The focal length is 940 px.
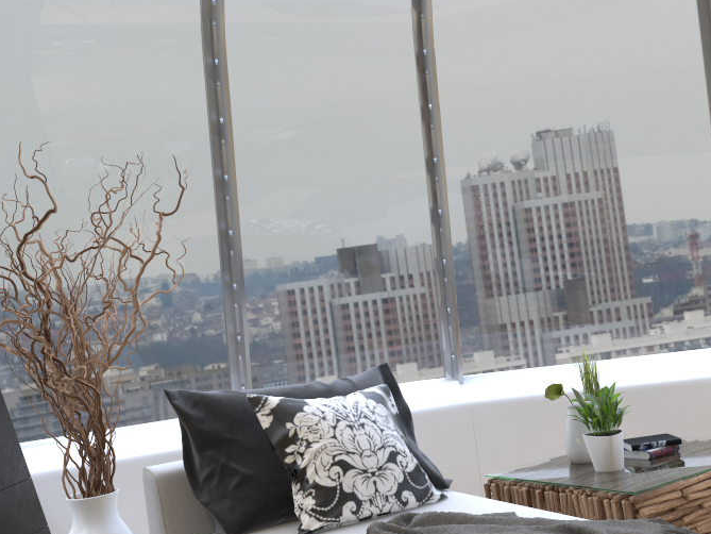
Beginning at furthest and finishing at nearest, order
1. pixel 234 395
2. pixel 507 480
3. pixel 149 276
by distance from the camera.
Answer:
pixel 149 276 → pixel 507 480 → pixel 234 395

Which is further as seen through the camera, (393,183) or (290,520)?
(393,183)

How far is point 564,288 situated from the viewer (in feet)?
17.9

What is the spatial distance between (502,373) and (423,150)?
140cm

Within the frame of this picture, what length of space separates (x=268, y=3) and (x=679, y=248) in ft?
8.58

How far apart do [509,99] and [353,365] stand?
5.84ft

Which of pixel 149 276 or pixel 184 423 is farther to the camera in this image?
pixel 149 276

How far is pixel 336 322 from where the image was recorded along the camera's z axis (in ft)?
18.0

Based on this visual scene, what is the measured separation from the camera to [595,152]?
17.1 ft

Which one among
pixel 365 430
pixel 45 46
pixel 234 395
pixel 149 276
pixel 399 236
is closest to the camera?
pixel 365 430

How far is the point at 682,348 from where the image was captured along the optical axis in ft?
17.6

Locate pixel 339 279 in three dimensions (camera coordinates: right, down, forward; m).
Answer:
(-0.09, 0.07, 5.44)

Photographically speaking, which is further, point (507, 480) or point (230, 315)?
point (230, 315)

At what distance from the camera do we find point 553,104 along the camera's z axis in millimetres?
5198

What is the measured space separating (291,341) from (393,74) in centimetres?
162

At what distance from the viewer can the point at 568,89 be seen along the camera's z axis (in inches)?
203

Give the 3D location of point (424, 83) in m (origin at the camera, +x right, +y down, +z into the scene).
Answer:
(0.39, -1.03, 5.31)

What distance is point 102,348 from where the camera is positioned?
4.26 meters

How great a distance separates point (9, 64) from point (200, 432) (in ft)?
7.41

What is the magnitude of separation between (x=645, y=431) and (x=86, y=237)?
3121mm

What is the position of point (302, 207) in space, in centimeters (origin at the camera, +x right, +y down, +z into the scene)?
(-30, -33, 529)

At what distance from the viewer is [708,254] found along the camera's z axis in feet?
17.1

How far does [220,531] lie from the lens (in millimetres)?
3551
